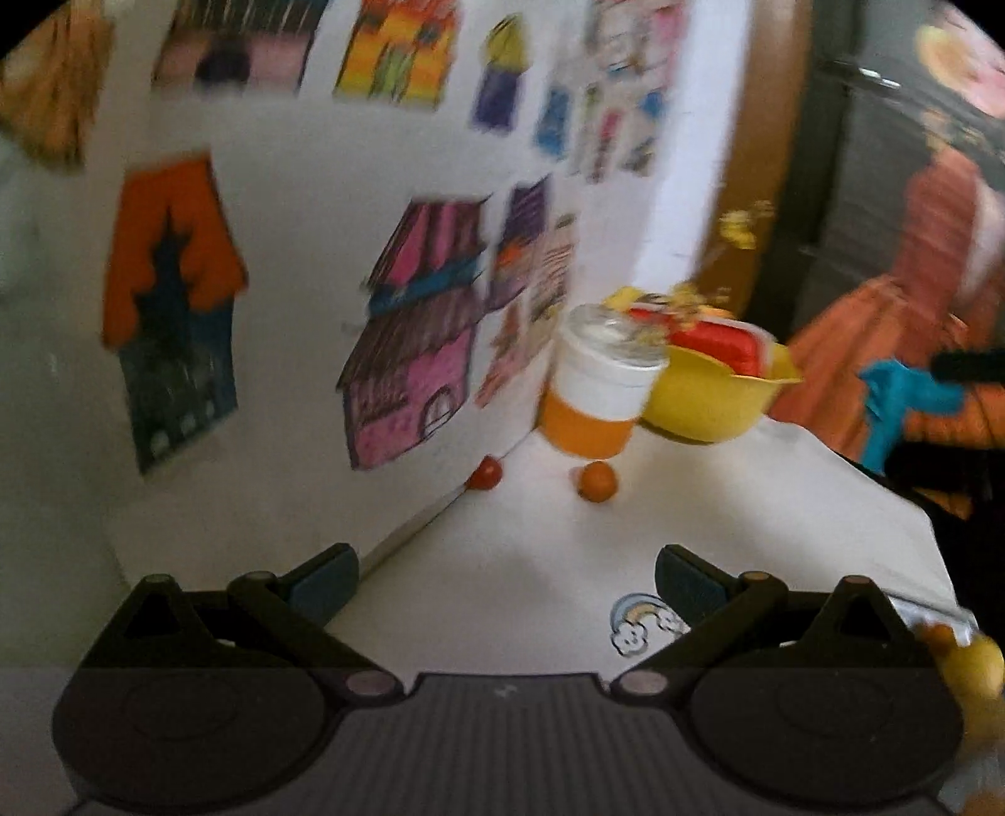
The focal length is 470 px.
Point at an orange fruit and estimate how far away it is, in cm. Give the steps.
Position in the image: (597, 482)
Opposite edges: (597, 461), (597, 503)
Apparent span = 503 − 461 = 42 px
Real span ≈ 3.0 cm
Depth = focal length × real span / apparent span = 470 × 3.0 / 42 = 33.6 cm
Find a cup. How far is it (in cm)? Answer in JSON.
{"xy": [597, 390], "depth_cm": 33.7}
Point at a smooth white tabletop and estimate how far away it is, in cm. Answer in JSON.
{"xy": [691, 515], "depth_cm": 34.2}
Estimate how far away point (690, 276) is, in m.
0.54
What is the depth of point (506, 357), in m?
0.25
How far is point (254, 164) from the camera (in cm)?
8.9
